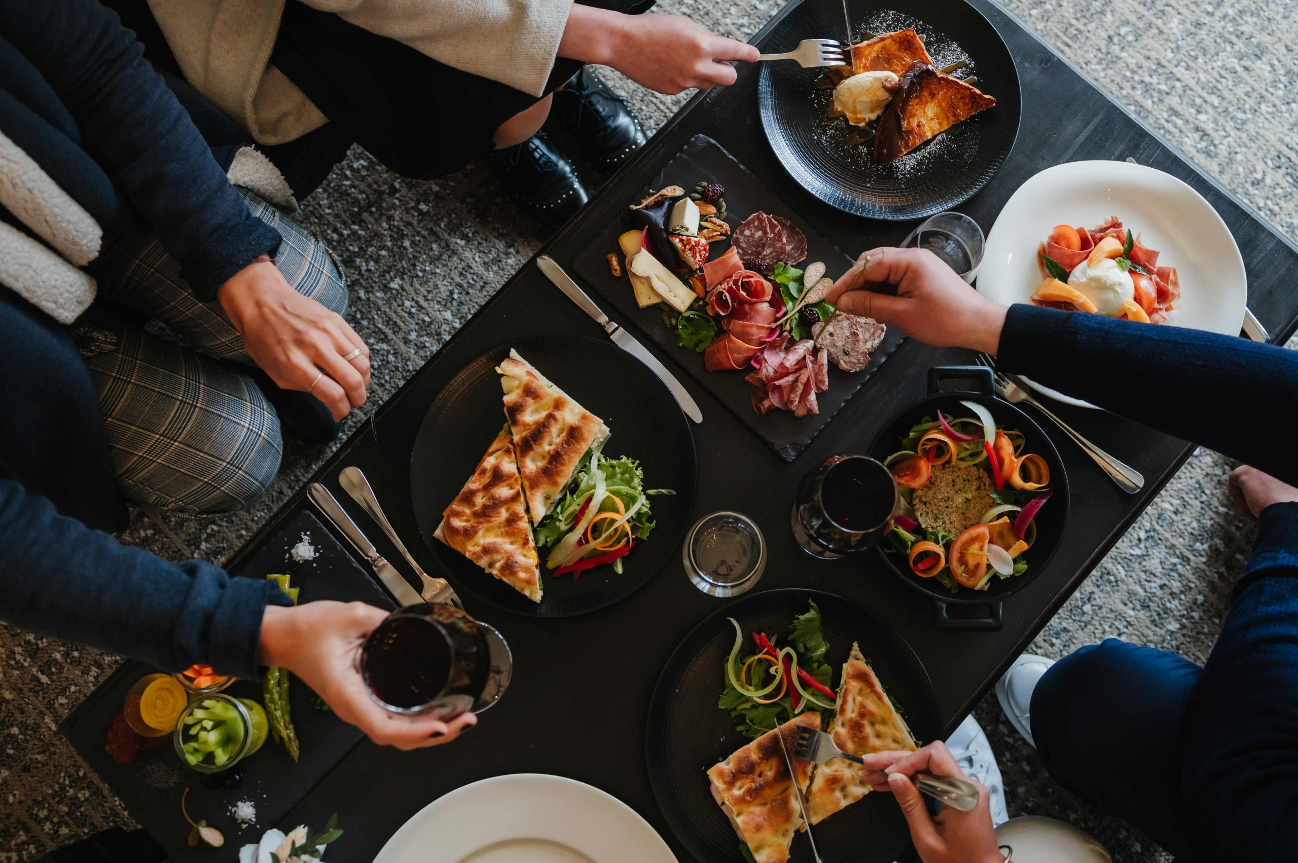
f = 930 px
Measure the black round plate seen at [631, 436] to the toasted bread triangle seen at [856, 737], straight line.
34.5 centimetres.
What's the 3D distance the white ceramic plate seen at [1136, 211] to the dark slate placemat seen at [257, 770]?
99.7 centimetres.
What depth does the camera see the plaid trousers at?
101.0 centimetres.
